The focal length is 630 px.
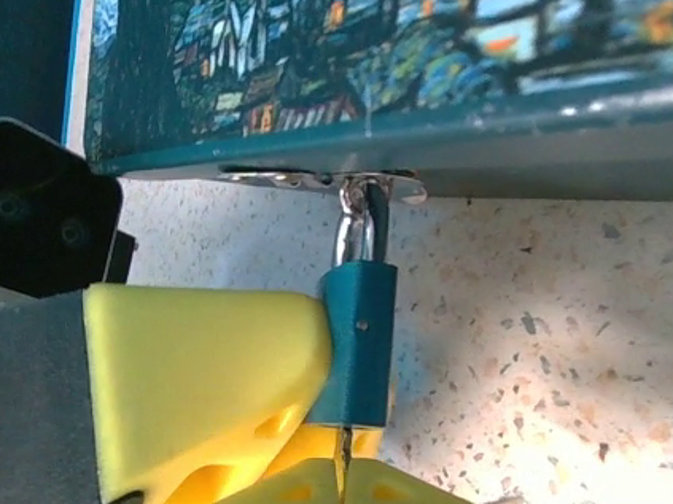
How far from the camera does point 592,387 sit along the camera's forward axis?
0.12m

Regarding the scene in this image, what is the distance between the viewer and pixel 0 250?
14.7 cm

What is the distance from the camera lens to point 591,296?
12.3 cm

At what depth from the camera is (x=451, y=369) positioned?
153mm

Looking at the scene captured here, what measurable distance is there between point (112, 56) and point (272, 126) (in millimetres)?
83

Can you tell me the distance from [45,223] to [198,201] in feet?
0.45

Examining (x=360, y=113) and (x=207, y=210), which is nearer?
(x=360, y=113)

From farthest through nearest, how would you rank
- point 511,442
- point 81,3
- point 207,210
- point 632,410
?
point 81,3, point 207,210, point 511,442, point 632,410

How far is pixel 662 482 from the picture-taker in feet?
0.36

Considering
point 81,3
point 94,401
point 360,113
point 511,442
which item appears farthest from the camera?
point 81,3

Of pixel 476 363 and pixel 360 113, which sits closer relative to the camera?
pixel 360 113

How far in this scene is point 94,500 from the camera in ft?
0.27

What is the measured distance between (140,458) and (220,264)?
189 millimetres

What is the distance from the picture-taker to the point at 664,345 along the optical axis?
0.363 feet

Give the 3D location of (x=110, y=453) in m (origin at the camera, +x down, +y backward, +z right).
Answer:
(0.027, -0.083, -0.030)

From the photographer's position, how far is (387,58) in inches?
2.50

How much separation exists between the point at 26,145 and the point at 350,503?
0.13 meters

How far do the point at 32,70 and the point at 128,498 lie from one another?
2.061 ft

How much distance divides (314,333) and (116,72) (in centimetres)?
8.4

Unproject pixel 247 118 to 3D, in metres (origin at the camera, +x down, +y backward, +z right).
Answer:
(-0.019, -0.088, -0.013)

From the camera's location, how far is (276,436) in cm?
9.4

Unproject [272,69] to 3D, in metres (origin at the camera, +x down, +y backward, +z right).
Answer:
(-0.024, -0.083, -0.008)

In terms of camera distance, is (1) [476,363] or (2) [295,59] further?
(1) [476,363]
